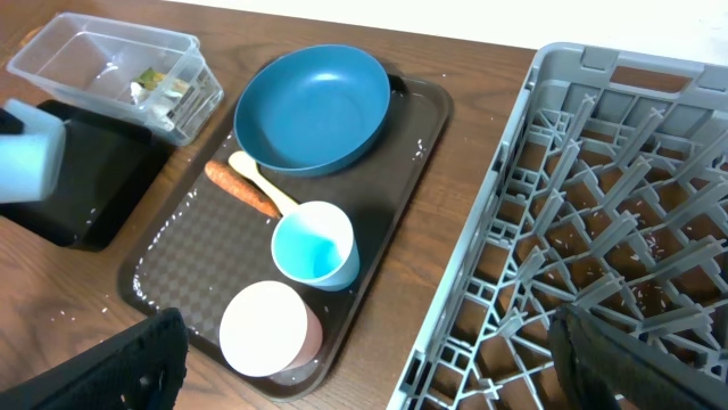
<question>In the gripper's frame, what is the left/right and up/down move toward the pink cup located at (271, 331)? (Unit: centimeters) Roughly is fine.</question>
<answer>Shift 8 cm to the left and 15 cm down.</answer>
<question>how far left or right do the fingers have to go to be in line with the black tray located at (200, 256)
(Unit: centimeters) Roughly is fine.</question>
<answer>I'd say 20 cm to the left.</answer>
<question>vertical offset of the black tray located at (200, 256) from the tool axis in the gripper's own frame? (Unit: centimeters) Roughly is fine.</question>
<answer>The gripper should go 17 cm down.</answer>
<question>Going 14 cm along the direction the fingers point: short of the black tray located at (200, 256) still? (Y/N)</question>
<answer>Y</answer>
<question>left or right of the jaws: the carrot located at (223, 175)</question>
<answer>Left, I think.</answer>
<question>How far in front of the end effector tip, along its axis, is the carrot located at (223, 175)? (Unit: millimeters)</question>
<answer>364 mm in the pointing direction.</answer>
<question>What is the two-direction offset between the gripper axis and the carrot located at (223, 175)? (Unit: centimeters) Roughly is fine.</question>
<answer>To line the gripper up with the carrot located at (223, 175) in its own frame, it should move 18 cm to the left and 9 cm down.</answer>
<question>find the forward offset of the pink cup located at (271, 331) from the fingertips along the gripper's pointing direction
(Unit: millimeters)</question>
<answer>About 163 mm, forward only.</answer>
